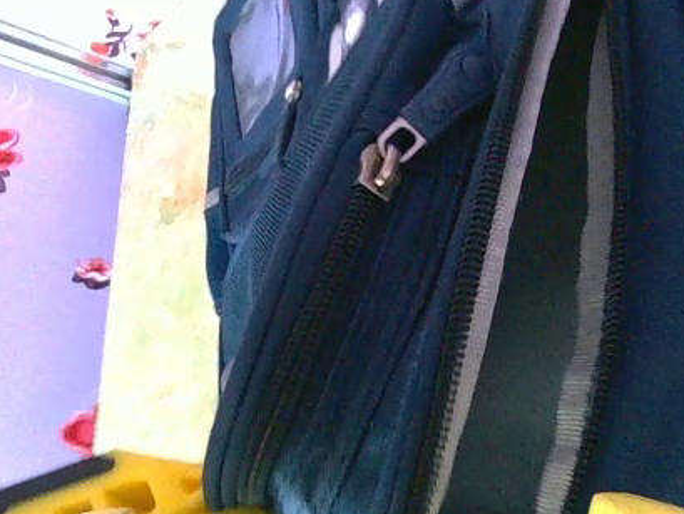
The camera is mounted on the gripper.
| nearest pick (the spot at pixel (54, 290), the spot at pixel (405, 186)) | spot at pixel (405, 186) |
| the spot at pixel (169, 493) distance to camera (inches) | 6.0 |
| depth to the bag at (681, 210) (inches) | 5.8 |
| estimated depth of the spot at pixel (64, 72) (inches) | 29.1 |
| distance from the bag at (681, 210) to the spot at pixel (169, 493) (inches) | 5.4 |
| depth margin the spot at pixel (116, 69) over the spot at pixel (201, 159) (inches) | 8.4 |
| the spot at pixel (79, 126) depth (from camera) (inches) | 29.7 |
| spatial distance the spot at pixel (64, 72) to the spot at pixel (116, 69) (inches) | 2.2 |
